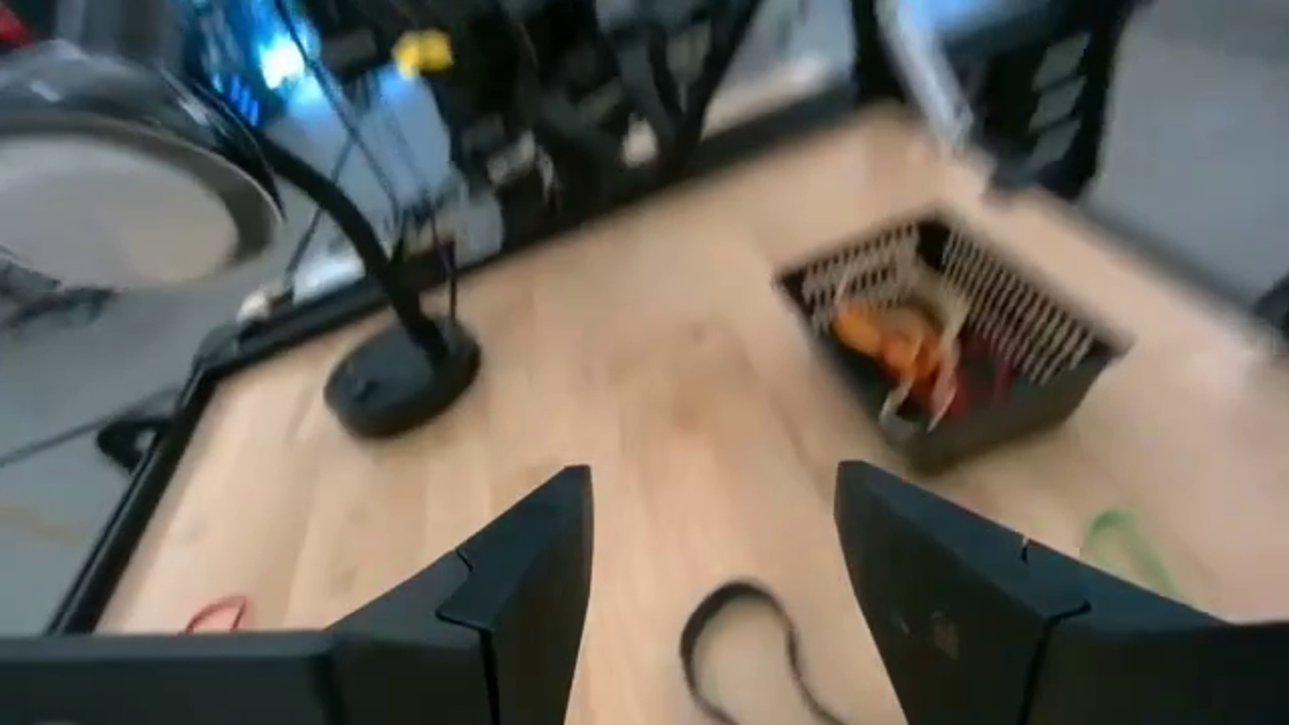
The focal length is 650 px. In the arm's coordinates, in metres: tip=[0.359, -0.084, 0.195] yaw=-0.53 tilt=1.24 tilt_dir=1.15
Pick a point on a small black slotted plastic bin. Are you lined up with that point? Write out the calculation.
Small black slotted plastic bin: at (1040, 341)
Going straight down, the gripper lands: below the picture
Error right in the picture ≈ 0.145 m
Error up in the picture ≈ 0.192 m
Picture right, in the arm's axes = (cos(yaw), sin(yaw)) = (cos(-0.53), sin(-0.53)) = (0.863, -0.506)
Picture up, in the arm's axes = (-sin(yaw), cos(yaw)) = (0.506, 0.863)
Move = error right × picture right + error up × picture up = 0.145 × (0.863, -0.506) + 0.192 × (0.506, 0.863) = (0.222, 0.092) m
Goal = tip + move = (0.359, -0.084) + (0.222, 0.092) = (0.581, 0.008) m
Distance to move = √(0.222² + 0.092²) = 0.240 m
Lined up (within 0.02 m)? 0.240 ≥ 0.02, so no
